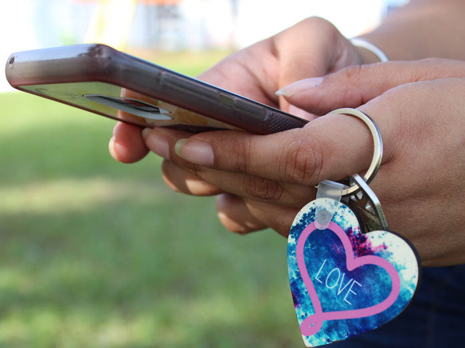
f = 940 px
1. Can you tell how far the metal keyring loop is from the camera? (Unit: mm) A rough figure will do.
353 millimetres.
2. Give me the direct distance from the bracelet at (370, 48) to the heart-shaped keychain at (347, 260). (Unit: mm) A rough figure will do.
172 millimetres.
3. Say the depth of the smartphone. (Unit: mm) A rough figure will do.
327 millimetres.
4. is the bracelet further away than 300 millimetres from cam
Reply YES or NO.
YES.
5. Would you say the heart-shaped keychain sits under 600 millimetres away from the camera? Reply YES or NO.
YES.
